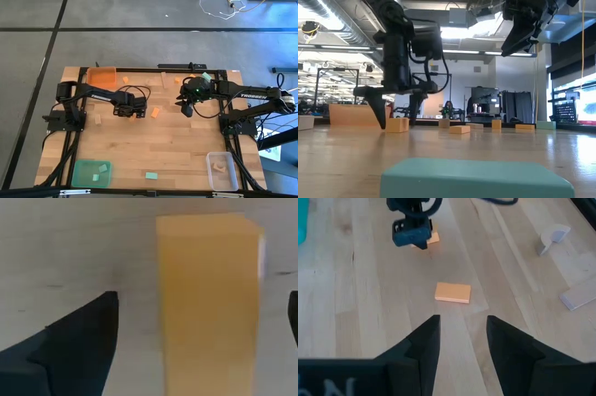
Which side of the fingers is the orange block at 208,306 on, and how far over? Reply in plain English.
The side offset from the fingertips to the orange block at 208,306 works out to 0.001 metres right.
